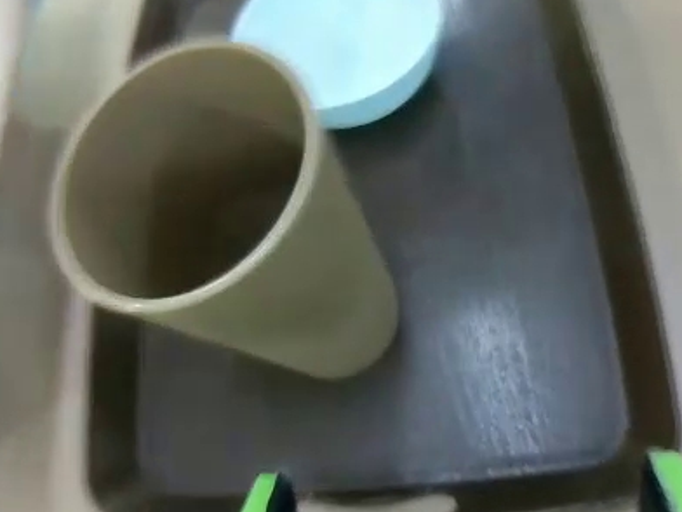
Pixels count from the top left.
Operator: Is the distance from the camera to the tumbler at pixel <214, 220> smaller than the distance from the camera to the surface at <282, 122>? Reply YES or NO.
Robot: NO.
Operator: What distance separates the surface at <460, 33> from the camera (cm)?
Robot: 36.8 centimeters or so.
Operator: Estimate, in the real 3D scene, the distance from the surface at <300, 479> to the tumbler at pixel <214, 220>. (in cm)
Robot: Close to 12.9 centimeters.
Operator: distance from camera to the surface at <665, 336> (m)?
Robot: I'd estimate 0.247 meters.
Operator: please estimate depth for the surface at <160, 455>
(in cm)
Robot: The depth is 31.6 centimeters.
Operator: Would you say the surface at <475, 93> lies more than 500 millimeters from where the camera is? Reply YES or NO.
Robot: NO.
